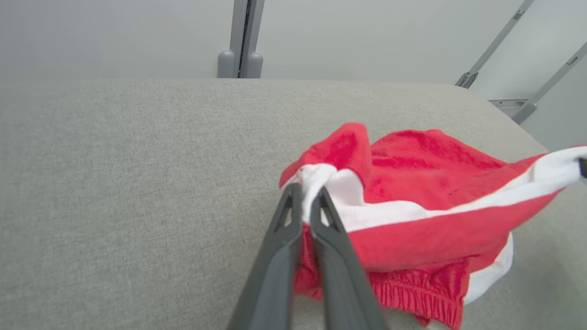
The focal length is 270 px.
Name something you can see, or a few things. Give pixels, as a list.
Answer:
- garment (431, 219)

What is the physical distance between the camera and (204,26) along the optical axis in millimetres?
572

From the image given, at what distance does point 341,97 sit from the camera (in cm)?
39.6

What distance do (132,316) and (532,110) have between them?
1.40 m

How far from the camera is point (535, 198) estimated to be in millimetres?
153

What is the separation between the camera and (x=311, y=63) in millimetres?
758

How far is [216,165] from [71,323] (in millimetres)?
137

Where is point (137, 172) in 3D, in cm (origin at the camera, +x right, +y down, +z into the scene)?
(-12.3, 0.6, 22.1)

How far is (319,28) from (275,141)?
520 mm

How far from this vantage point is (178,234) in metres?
0.20

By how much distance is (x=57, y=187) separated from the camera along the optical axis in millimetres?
197

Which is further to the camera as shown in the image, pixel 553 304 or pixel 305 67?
pixel 305 67

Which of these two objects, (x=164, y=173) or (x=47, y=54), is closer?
(x=164, y=173)

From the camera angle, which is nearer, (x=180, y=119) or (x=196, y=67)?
(x=180, y=119)

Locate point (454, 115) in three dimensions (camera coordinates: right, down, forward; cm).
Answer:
(29.9, -9.1, 47.8)

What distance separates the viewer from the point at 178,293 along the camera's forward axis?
173 millimetres

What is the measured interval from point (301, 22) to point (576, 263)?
2.216 feet

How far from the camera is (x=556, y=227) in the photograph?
1.082ft
